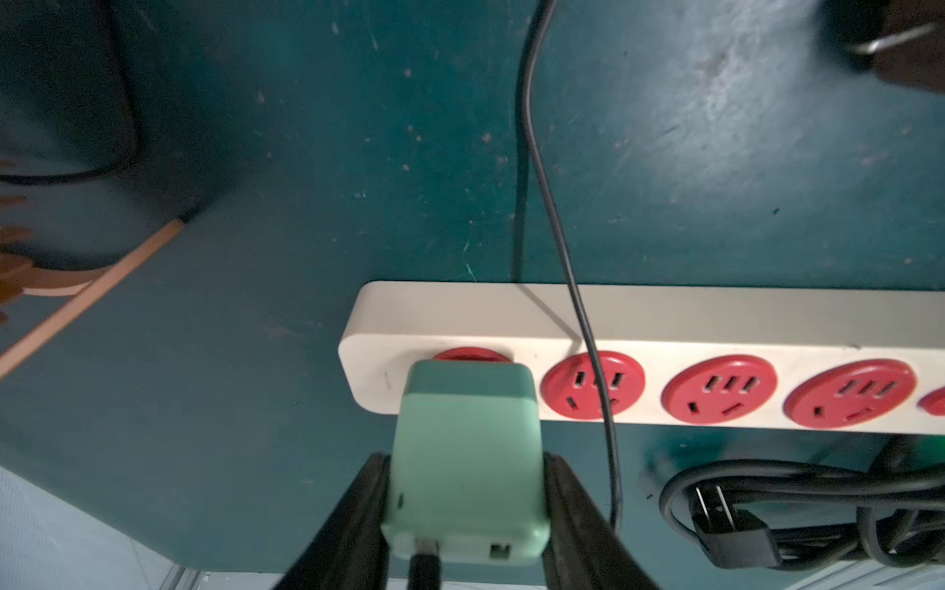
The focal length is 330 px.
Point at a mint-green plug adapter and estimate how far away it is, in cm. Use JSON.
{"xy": [467, 461], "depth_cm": 8.2}
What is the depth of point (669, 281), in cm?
12.5
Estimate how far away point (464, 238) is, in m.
0.118
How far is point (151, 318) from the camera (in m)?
0.147
